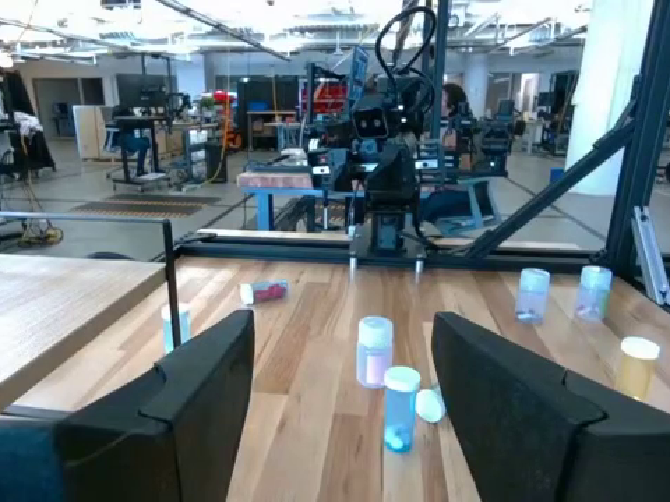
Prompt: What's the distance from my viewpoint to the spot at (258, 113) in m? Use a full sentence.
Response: The estimated depth of the spot at (258, 113) from the camera is 4.42 metres.

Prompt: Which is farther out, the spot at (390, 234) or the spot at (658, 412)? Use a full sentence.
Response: Of the spot at (390, 234) and the spot at (658, 412), the more remote from the camera is the spot at (390, 234).

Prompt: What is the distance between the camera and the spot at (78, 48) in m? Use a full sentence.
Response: Judging by eye, the spot at (78, 48) is 4.36 metres from the camera.

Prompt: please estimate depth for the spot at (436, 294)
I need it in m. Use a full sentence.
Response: From where the picture was taken, the spot at (436, 294) is about 0.65 metres away.

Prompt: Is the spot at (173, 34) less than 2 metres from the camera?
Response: no

